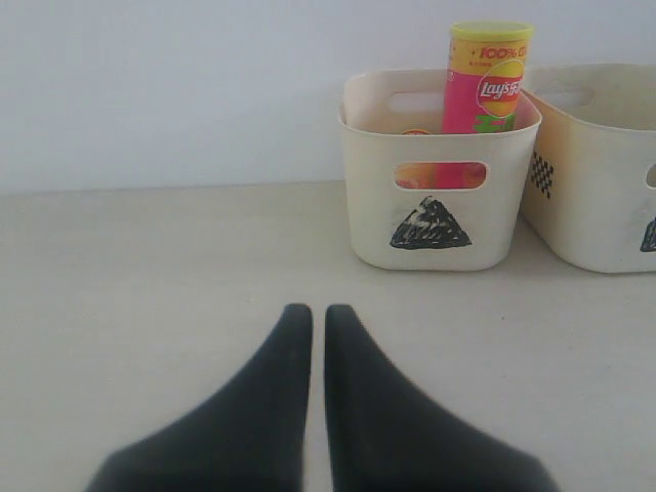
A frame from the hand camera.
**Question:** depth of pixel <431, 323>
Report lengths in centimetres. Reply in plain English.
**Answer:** In this image, the depth of pixel <431, 323> is roughly 42.1 centimetres.

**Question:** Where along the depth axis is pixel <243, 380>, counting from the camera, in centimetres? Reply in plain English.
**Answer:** Pixel <243, 380> sits 7.9 centimetres from the camera.

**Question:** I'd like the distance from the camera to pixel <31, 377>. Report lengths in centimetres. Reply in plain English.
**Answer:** The estimated depth of pixel <31, 377> from the camera is 39.5 centimetres.

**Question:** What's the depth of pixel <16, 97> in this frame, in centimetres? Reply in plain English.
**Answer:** Along the camera's viewing axis, pixel <16, 97> is 64.5 centimetres out.

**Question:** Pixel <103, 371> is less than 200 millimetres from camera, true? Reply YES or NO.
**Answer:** NO

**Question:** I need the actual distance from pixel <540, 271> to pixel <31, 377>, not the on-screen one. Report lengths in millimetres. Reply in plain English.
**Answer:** Pixel <540, 271> and pixel <31, 377> are 444 millimetres apart.

